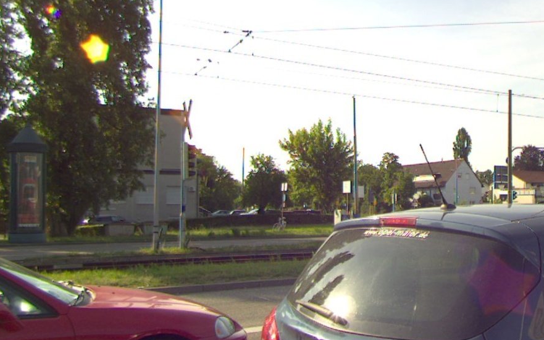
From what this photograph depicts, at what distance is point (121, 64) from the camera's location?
40237 mm

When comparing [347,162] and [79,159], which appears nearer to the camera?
[79,159]

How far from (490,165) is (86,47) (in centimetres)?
2953

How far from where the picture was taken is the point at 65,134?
118ft

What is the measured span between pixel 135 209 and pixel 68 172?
78.5 feet

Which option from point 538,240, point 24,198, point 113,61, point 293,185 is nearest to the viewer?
point 538,240

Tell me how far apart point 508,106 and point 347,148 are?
23495 mm

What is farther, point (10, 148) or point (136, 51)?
point (136, 51)

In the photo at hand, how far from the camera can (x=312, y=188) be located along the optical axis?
63.7 metres

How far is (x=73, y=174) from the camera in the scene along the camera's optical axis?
3708cm

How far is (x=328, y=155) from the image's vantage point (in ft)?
197

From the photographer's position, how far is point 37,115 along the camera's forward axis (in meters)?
36.7

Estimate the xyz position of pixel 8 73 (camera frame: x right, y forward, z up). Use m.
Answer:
(-14.57, 37.77, 5.15)

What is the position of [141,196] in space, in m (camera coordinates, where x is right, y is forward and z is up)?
(-12.71, 64.06, -2.69)

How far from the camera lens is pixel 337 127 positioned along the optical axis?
63426 millimetres

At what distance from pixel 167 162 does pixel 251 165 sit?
12.2 meters

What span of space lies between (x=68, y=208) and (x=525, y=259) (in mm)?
38428

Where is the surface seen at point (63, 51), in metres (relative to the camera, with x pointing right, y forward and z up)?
(-10.99, 35.60, 6.13)

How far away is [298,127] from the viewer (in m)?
62.3

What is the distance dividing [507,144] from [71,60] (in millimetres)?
28300

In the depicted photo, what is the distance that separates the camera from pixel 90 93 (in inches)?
1406

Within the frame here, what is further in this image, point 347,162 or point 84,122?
point 347,162

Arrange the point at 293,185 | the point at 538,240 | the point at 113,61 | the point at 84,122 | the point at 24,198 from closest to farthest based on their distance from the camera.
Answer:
the point at 538,240
the point at 24,198
the point at 84,122
the point at 113,61
the point at 293,185
